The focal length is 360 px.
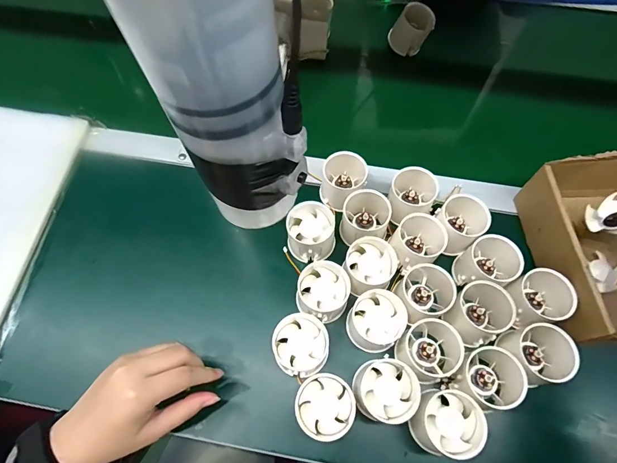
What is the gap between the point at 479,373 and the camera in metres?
0.341

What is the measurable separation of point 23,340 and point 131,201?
184 mm

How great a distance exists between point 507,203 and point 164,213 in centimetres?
42.5

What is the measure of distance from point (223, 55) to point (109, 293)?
0.379 meters

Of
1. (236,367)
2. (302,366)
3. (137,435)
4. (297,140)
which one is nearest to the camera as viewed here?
(297,140)

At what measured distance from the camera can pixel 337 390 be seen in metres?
0.328

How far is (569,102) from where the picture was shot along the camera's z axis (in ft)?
2.580

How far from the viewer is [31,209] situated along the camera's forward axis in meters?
0.446

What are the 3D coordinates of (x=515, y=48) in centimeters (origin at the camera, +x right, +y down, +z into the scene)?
(43.7, -38.7, 76.0)

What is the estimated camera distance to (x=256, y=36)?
0.125 m

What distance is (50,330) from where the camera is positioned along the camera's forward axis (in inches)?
15.63

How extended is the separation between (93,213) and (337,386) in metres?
0.347

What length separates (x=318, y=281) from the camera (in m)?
0.369

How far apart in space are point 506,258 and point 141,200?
1.417 feet

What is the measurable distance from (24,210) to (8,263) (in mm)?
70

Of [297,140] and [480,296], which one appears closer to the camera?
[297,140]

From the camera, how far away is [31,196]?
450 millimetres

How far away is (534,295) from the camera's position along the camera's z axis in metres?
0.370

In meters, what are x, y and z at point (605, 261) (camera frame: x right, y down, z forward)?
(0.328, 0.033, 0.397)

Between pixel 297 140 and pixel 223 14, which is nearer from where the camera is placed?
pixel 223 14

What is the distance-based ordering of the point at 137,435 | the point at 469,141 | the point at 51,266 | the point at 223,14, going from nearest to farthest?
the point at 223,14, the point at 137,435, the point at 51,266, the point at 469,141

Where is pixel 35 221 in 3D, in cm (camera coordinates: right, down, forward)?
(-33.3, -1.3, 44.2)

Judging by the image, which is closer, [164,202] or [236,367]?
[236,367]
